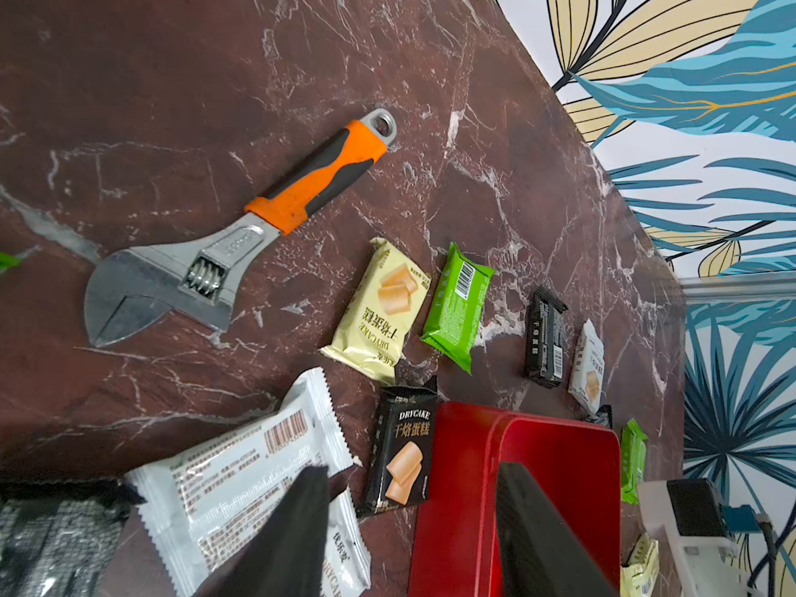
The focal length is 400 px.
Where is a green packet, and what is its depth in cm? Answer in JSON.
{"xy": [461, 286], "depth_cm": 30.2}
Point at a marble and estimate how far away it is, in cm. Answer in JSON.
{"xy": [105, 60], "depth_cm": 17.7}
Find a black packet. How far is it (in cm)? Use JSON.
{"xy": [406, 410], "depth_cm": 24.6}
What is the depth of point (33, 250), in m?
0.15
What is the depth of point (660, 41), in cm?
42.3
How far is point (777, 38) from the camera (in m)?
0.39
